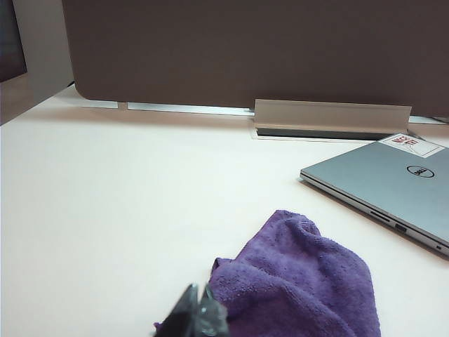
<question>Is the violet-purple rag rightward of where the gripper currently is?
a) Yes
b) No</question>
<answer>a</answer>
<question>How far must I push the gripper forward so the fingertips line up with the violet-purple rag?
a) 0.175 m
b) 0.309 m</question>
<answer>a</answer>
